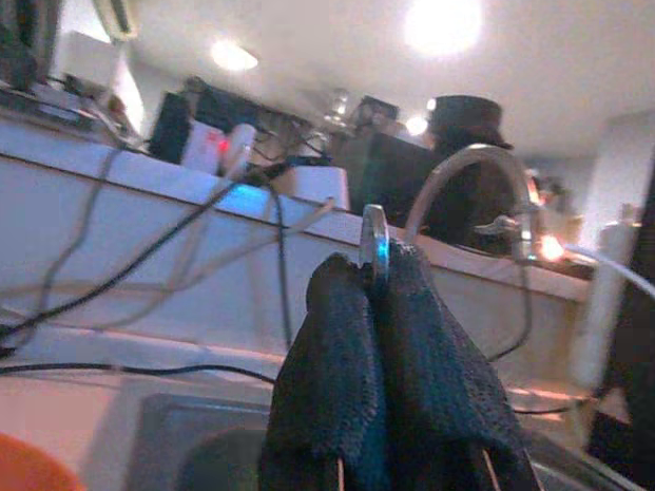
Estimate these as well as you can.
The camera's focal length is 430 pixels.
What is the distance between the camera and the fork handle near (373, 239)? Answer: 8.6 cm.
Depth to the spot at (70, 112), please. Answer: 39.2 cm.
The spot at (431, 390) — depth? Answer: 6.0 cm.
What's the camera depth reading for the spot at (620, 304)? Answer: 55.2 cm.
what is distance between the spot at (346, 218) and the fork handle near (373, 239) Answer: 44.6 cm.
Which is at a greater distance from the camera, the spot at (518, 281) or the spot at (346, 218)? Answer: The spot at (518, 281).
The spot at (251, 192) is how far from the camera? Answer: 48.4 cm.
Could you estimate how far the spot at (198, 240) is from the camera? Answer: 47.8 cm.
